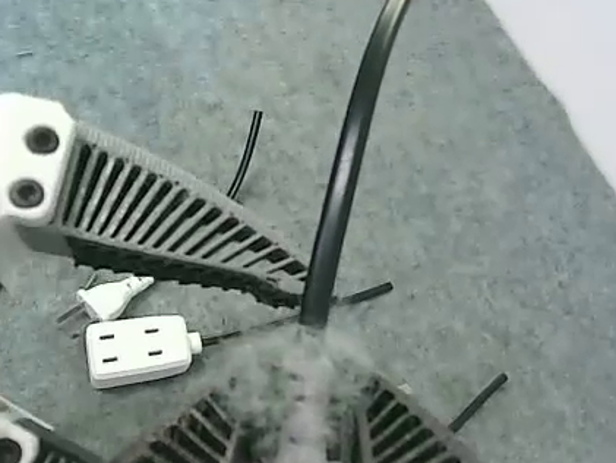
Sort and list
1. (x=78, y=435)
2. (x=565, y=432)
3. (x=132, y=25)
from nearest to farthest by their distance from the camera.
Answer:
(x=78, y=435) → (x=565, y=432) → (x=132, y=25)

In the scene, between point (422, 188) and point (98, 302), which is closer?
point (98, 302)

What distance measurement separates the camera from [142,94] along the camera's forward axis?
438 mm

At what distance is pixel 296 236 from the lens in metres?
0.42

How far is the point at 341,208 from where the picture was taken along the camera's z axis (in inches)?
4.97

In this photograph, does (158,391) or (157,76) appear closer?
(158,391)

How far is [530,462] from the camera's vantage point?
0.38m

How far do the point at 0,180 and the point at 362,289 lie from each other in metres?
0.30

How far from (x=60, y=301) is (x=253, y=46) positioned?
0.23 metres

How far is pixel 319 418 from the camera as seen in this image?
11.0 cm

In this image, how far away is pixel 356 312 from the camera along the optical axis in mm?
401

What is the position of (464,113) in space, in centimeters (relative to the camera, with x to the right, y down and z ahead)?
(12.3, -9.3, 51.6)

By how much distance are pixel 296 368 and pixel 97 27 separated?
1.319 feet

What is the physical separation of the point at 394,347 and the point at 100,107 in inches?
9.24

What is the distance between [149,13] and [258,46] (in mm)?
77

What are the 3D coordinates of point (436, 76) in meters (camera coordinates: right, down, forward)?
(0.103, -0.124, 0.528)

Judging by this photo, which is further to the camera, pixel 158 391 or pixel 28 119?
pixel 158 391

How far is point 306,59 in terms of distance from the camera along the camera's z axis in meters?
0.50

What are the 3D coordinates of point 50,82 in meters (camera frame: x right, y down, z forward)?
(-0.158, -0.091, 0.422)

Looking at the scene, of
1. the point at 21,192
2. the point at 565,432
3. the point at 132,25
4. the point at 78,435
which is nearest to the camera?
the point at 21,192

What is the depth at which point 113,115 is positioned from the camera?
424mm

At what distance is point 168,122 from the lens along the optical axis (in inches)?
17.03

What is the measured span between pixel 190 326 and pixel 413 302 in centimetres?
14.0
